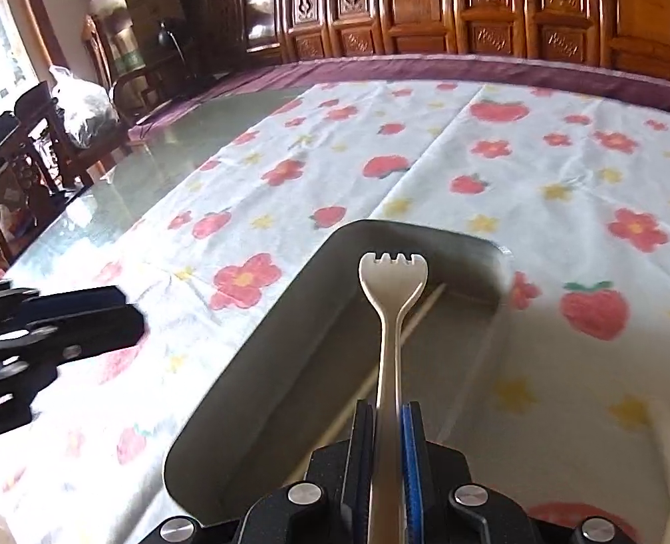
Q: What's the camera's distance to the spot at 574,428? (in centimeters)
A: 18.2
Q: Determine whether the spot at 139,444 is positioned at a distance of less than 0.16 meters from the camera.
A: No.
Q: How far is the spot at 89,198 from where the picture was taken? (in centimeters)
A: 69.0
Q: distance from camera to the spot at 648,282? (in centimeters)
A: 23.2
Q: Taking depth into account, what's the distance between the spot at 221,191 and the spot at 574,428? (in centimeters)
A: 45.3
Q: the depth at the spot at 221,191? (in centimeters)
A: 49.4
